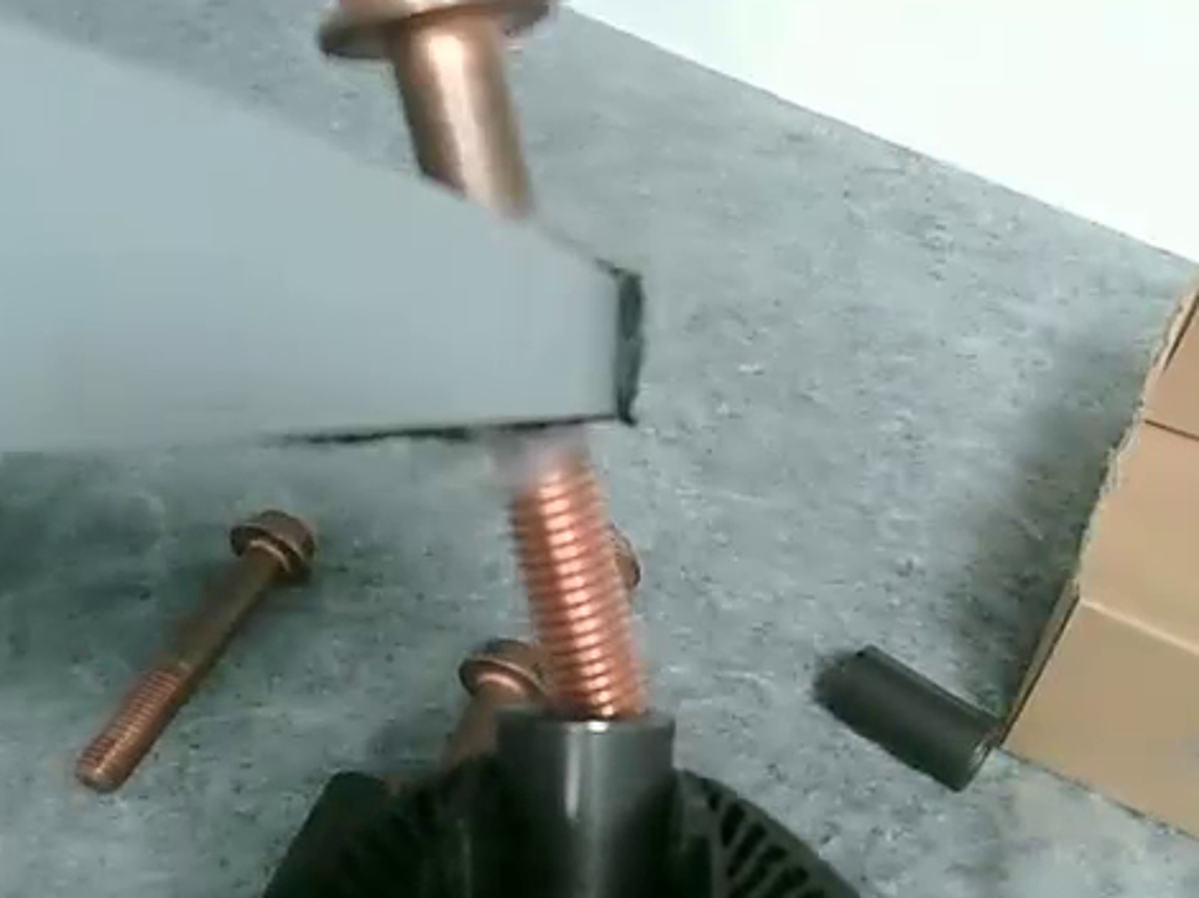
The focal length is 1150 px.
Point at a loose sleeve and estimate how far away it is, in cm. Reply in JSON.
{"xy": [912, 713], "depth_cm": 24.8}
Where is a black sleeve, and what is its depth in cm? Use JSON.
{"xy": [572, 891], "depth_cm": 11.8}
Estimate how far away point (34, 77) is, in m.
0.060
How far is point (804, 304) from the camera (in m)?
0.383
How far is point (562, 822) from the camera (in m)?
0.118
